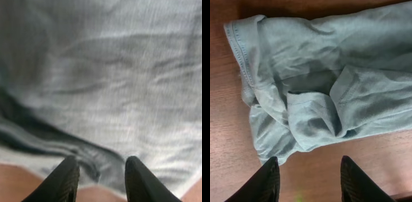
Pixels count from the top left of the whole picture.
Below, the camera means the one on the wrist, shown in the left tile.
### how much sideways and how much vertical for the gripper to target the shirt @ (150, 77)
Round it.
3cm right, 3cm up.

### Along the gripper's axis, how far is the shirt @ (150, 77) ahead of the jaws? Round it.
6cm.

